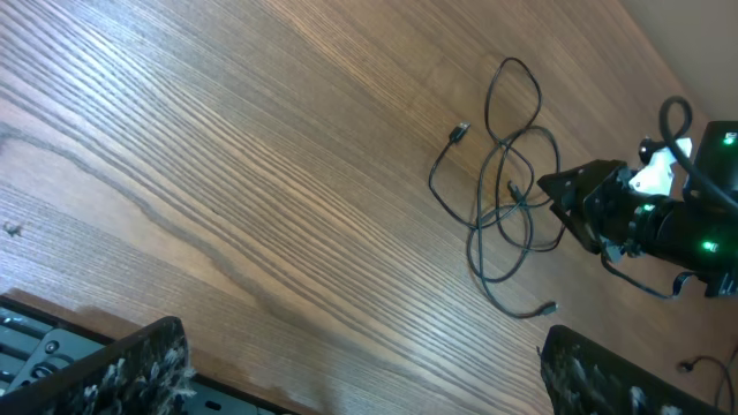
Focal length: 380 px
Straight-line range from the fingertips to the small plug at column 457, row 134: 41.8 centimetres.
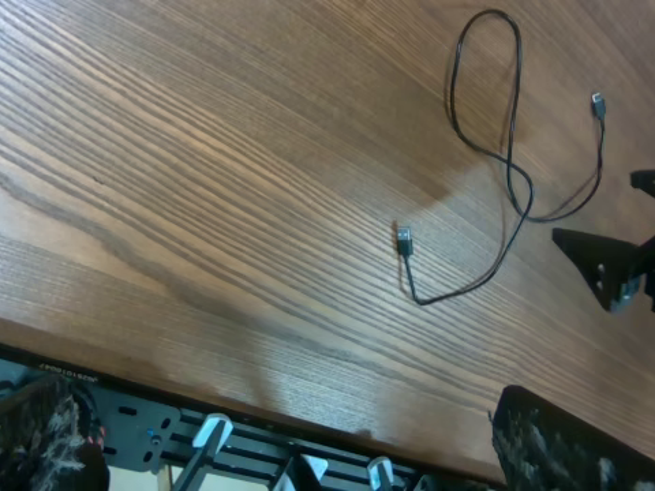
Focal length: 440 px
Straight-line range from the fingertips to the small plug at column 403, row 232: 35.7 centimetres.
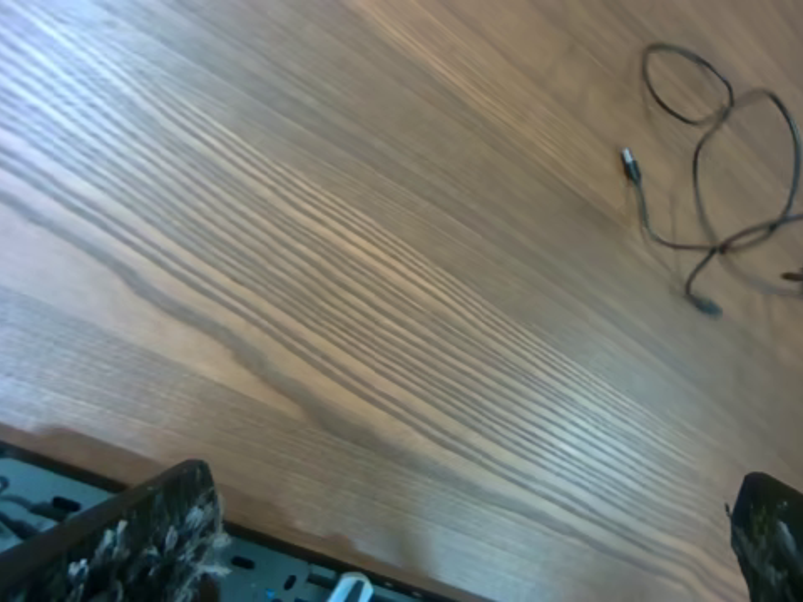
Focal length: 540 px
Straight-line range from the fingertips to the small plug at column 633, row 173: 44.0 centimetres.
